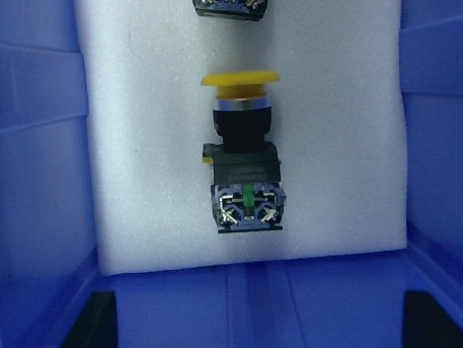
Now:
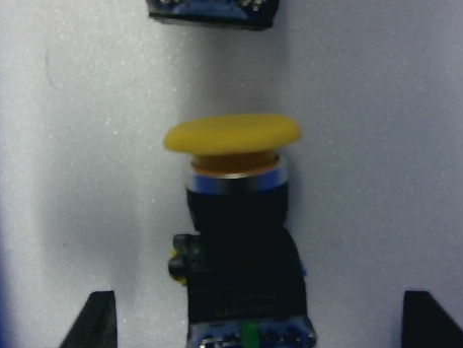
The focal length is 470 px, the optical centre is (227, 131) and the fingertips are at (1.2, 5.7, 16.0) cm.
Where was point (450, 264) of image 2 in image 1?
[372, 169]
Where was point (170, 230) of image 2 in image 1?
[201, 141]
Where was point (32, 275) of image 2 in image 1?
[115, 170]
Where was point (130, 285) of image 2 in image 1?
[175, 177]
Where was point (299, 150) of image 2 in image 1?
[280, 95]
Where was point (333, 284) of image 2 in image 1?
[300, 179]
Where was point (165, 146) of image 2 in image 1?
[200, 85]
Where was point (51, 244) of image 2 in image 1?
[127, 150]
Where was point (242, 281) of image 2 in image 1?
[244, 161]
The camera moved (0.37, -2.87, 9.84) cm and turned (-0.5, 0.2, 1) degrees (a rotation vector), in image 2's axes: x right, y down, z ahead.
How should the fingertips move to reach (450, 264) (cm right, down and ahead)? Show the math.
Match in image 1: (372, 169)
Lens distortion: small
With the camera's turn undone = (372, 169) rotated by (0.5, -0.2, -1) degrees = (371, 162)
Disparity in y = 162 - 264 = -102 px
Pixels from centre = 162 - 131 = 31 px
Depth = (focal length × move down - pixels from centre × move ahead) / disparity = (470 × (-2.87) - 31 × 9.84) / (-102) = (-1348.9 - 305.04) / (-102) = -1653.94 / (-102) = 16.2 cm
Right of the camera = (x - centre x) × depth / focal length = (450 - 227) × 16.2 / 470 = 7.7 cm
Down from the camera = (y - centre y) × depth / focal length = (264 - 131) × 16.2 / 470 = 4.6 cm
Offset = (right, down, depth) - fingertips = (7.7, 4.6, 16.2) - (1.2, 5.7, 16.0) = (6.5, -1.1, 0.2) cm
Would the fingertips close on that exact spot? no
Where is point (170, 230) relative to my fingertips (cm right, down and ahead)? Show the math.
Match in image 1: (201, 141)
Lens distortion: small
With the camera's turn undone = (201, 141) rotated by (0.5, -0.2, -1) degrees = (200, 137)
Disparity in y = 137 - 230 = -93 px
Pixels from centre = 137 - 131 = 6 px
Depth = (focal length × move down - pixels from centre × move ahead) / disparity = (470 × (-2.87) - 6 × 9.84) / (-93) = (-1348.9 - 59.04) / (-93) = -1407.94 / (-93) = 15.1 cm
Right of the camera = (x - centre x) × depth / focal length = (170 - 227) × 15.1 / 470 = -1.8 cm
Down from the camera = (y - centre y) × depth / focal length = (230 - 131) × 15.1 / 470 = 3.2 cm
Offset = (right, down, depth) - fingertips = (-1.8, 3.2, 15.1) - (1.2, 5.7, 16.0) = (-3.0, -2.5, -0.9) cm
Would the fingertips close on that exact spot? no
